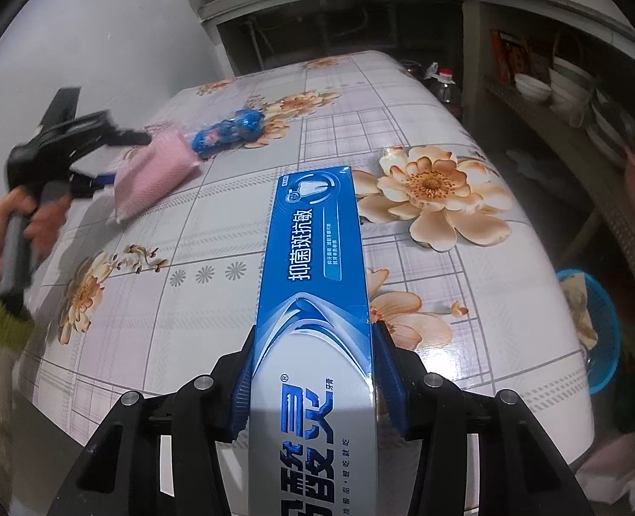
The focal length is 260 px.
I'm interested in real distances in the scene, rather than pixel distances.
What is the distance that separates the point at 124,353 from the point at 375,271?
0.18 metres

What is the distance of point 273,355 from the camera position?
9.5 centimetres

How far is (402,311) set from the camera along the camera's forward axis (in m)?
0.13

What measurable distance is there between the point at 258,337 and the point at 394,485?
9.1 cm

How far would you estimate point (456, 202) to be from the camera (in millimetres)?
160

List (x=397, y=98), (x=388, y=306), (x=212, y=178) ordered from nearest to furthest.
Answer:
(x=388, y=306)
(x=212, y=178)
(x=397, y=98)

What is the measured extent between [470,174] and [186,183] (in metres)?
0.27

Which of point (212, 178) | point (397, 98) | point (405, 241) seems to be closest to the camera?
point (405, 241)

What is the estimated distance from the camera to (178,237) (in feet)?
0.66

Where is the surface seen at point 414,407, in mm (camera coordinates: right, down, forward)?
(28, 44, 65)

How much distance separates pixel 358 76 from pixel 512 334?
16.69 inches

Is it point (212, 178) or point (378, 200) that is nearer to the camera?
point (378, 200)

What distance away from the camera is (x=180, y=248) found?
0.629ft

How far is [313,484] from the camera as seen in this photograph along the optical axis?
63mm

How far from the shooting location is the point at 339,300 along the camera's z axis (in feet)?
0.34

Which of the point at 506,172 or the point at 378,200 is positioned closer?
the point at 378,200

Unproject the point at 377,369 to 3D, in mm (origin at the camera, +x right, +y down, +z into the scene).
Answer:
(24, 44, 96)

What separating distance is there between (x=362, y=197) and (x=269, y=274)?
9.8cm

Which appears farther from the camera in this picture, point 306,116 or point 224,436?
point 306,116

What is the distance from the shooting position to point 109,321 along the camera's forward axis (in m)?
0.17

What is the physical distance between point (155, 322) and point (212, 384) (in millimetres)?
116

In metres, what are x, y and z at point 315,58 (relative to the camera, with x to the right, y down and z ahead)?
(-0.016, -1.092, 1.136)

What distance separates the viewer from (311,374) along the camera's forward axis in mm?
89
